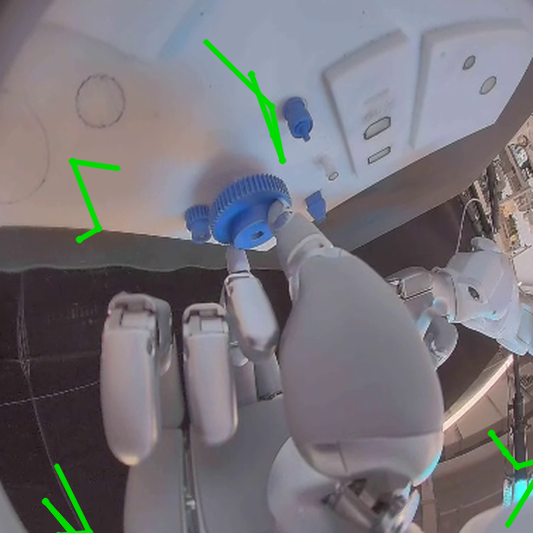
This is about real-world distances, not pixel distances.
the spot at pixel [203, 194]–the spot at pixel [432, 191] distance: 43.5 cm
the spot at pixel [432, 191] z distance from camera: 29.7 cm
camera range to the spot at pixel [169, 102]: 7.3 cm
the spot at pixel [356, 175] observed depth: 18.1 cm
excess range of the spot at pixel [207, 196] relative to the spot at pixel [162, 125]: 6.5 cm
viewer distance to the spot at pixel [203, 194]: 14.2 cm
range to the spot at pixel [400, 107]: 10.1 cm
